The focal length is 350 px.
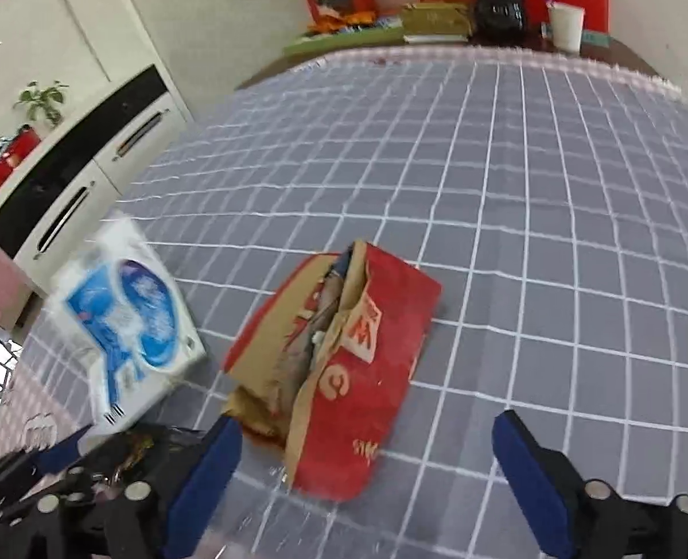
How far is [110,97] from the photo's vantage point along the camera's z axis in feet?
3.053

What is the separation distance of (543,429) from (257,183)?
318mm

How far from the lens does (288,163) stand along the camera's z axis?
0.346m

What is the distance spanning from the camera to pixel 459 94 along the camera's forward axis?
0.364 metres

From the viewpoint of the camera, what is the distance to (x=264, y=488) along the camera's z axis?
15.7cm

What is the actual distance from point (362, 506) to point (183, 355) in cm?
15.2

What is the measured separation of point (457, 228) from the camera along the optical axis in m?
0.231

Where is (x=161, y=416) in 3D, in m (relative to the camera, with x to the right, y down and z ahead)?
(-0.124, 0.087, 0.201)

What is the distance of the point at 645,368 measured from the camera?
13.5 centimetres

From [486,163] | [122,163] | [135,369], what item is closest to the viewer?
[135,369]

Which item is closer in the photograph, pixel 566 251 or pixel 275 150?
pixel 566 251

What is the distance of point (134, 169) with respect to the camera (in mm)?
1093

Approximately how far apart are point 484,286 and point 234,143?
370 mm

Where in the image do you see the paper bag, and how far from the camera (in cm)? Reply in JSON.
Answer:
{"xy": [338, 363], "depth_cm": 15.0}

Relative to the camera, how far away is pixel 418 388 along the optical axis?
170mm

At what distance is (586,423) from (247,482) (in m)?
0.179

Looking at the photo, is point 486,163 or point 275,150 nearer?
point 486,163

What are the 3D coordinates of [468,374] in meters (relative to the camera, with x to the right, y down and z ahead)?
(0.063, 0.047, 0.167)
